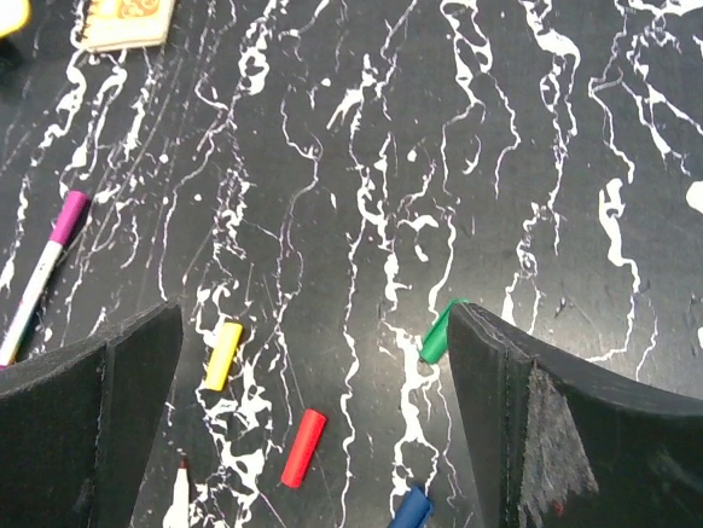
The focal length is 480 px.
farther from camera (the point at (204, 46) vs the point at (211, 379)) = point at (204, 46)
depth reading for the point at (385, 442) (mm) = 266
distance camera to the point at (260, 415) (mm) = 286
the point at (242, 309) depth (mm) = 308
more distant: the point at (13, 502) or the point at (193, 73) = point at (193, 73)
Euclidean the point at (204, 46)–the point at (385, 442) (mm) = 331
